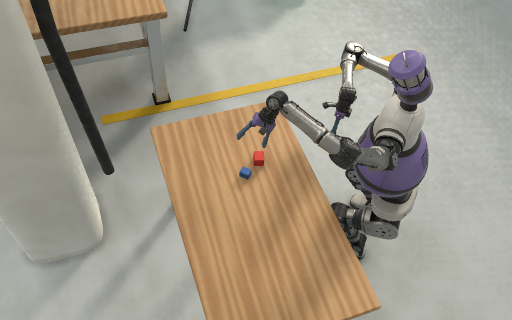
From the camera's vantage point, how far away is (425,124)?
11.561 ft

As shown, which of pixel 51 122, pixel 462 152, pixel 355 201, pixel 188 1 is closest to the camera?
pixel 51 122

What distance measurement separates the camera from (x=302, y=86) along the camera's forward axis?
3657 millimetres

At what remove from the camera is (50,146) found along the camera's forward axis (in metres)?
1.990

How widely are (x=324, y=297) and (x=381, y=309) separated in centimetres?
88.7

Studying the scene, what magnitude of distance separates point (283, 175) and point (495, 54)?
2.758 metres

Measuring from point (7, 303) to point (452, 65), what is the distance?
11.847 feet

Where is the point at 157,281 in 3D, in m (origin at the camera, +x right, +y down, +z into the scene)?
(-0.558, 0.688, 2.690)

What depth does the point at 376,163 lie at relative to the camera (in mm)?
1894

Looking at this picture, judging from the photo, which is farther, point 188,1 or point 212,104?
point 188,1

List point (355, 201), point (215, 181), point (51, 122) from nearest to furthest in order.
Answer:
point (51, 122) < point (215, 181) < point (355, 201)

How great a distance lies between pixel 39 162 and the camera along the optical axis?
201.8 cm

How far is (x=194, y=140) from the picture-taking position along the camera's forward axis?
7.819ft

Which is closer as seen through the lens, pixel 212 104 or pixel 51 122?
pixel 51 122

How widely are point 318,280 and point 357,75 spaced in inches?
86.28

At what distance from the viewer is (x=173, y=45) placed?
3.816 meters

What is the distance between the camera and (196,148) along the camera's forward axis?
2356 millimetres

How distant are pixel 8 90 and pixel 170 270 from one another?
143.0 centimetres

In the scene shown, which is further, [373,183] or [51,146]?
[373,183]

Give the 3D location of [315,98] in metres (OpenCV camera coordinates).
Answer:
(0.450, -0.465, 3.594)

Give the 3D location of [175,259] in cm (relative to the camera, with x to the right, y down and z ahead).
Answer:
(-47.0, 58.1, 277.3)

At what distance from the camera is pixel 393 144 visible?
2007 millimetres

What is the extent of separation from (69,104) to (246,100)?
1.268 metres
